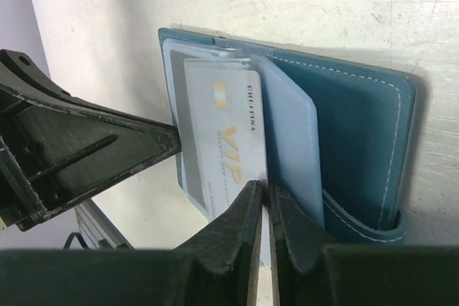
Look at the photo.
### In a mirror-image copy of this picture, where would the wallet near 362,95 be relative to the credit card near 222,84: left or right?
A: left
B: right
A: left

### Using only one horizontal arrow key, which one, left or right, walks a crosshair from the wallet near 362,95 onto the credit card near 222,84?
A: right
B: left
B: left

